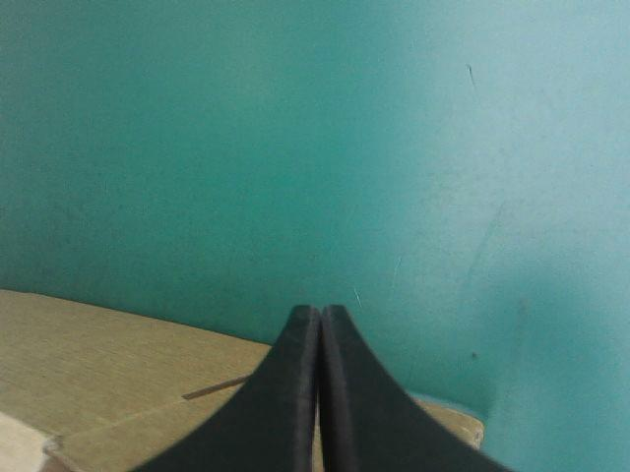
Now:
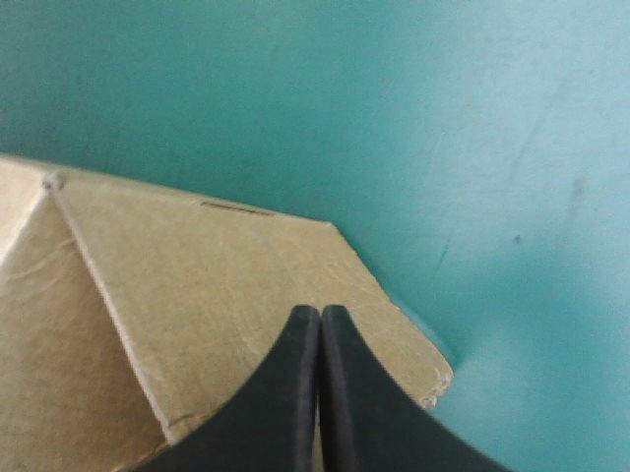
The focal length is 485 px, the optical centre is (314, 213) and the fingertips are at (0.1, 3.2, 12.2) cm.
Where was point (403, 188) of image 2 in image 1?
[369, 308]
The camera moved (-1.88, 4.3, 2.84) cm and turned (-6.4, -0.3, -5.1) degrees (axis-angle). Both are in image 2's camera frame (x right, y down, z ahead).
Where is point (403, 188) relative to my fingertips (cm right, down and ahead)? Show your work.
Same point in image 1: (369, 308)
Lens distortion: small
With the camera's turn undone = (369, 308) rotated by (6.4, 0.3, 5.1) degrees = (365, 257)
Disparity in y = 257 - 188 = 69 px
Pixels from centre = 257 - 213 = 44 px
Depth = (focal length * move down - pixels from centre * move ahead) / disparity = (485 * 4.3 - 44 * 2.84) / 69 = (2085.5 - 124.96) / 69 = 1960.54 / 69 = 28.4 cm
Right of the camera = (x - centre x) * depth / focal length = (403 - 314) * 28.4 / 485 = 5.2 cm
Down from the camera = (y - centre y) * depth / focal length = (188 - 213) * 28.4 / 485 = -1.5 cm
From the fingertips = (right, down, depth) - fingertips = (5.2, -1.5, 28.4) - (0.1, 3.2, 12.2) = (5.1, -4.7, 16.2) cm
Would the fingertips close on that exact spot? no
